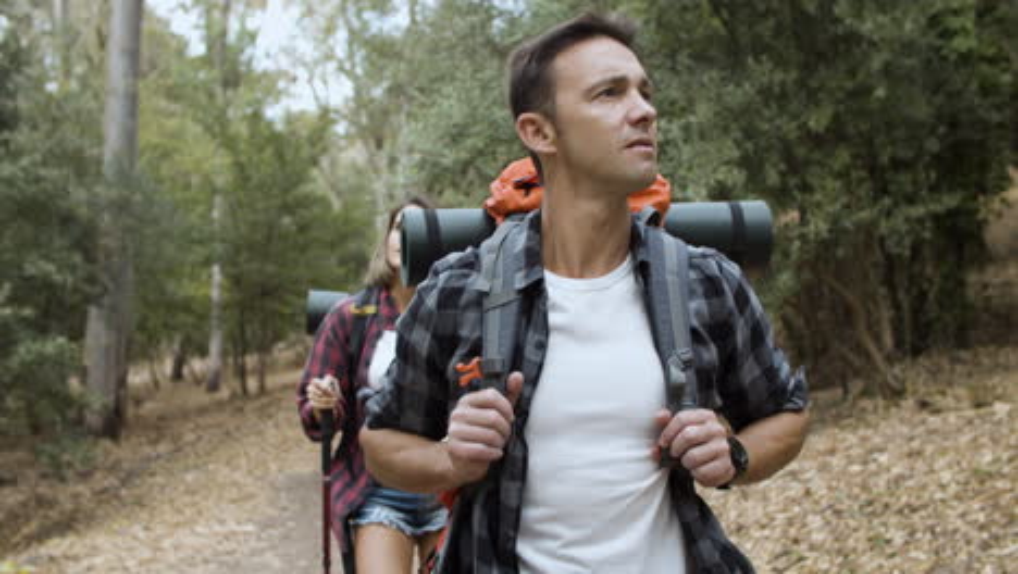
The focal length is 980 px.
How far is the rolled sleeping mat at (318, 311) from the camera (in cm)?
463.7
